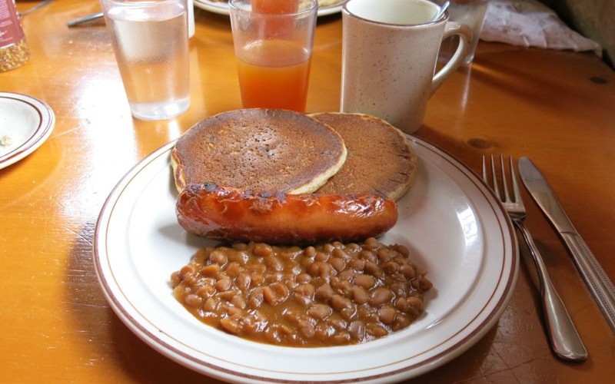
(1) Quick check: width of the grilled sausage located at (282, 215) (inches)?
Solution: 1.2 inches
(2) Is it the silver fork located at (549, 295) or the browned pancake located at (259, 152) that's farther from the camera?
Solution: the browned pancake
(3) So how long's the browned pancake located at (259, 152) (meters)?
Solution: 0.127 meters
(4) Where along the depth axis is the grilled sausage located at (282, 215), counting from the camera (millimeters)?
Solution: 447 millimeters
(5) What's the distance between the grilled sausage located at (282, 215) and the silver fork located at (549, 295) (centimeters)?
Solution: 16.9 centimeters
